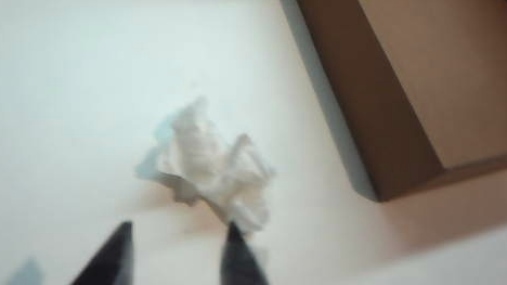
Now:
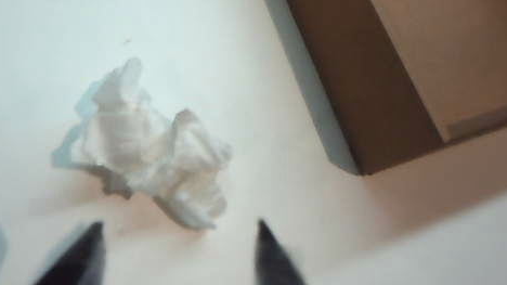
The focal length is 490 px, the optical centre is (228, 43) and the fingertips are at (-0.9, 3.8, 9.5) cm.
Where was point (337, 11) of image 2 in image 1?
[361, 66]
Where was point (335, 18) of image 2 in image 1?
[359, 72]
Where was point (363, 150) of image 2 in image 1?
[381, 181]
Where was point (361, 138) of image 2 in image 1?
[379, 170]
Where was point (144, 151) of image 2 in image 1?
[211, 165]
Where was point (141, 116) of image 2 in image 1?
[210, 138]
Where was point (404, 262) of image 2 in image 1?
[411, 276]
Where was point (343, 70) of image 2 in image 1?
[365, 114]
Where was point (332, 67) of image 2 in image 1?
[355, 111]
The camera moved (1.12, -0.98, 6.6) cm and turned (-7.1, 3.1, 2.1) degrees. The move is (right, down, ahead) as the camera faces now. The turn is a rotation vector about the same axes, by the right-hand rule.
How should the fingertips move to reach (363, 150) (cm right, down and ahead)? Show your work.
In image 1: (381, 181)
Lens distortion: small
Corrected for the turn = (381, 181) rotated by (7.1, -3.1, -2.1) degrees = (352, 111)
Shift in y = 111 - 150 = -39 px
Pixels from centre = 111 - 43 = 68 px
Depth = (focal length * move down - pixels from centre * move ahead) / shift = (490 * (-0.98) - 68 * 6.6) / (-39) = (-480.2 - 448.8) / (-39) = -929 / (-39) = 23.8 cm
Right of the camera = (x - centre x) * depth / focal length = (363 - 228) * 23.8 / 490 = 6.6 cm
Down from the camera = (y - centre y) * depth / focal length = (150 - 43) * 23.8 / 490 = 5.2 cm
Offset = (right, down, depth) - fingertips = (6.6, 5.2, 23.8) - (-0.9, 3.8, 9.5) = (7.5, 1.4, 14.3) cm
Would the fingertips close on that exact spot? no
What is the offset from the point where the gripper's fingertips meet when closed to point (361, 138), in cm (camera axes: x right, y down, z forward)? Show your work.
In image 1: (379, 170)
Lens distortion: small
Corrected for the turn = (379, 170) rotated by (7.1, -3.1, -2.1) degrees = (351, 101)
Shift in y = 101 - 138 = -37 px
Pixels from centre = 101 - 43 = 58 px
Depth = (focal length * move down - pixels from centre * move ahead) / shift = (490 * (-0.98) - 58 * 6.6) / (-37) = (-480.2 - 382.8) / (-37) = -863 / (-37) = 23.3 cm
Right of the camera = (x - centre x) * depth / focal length = (361 - 228) * 23.3 / 490 = 6.3 cm
Down from the camera = (y - centre y) * depth / focal length = (138 - 43) * 23.3 / 490 = 4.5 cm
Offset = (right, down, depth) - fingertips = (6.3, 4.5, 23.3) - (-0.9, 3.8, 9.5) = (7.2, 0.7, 13.8) cm
Would the fingertips close on that exact spot? no
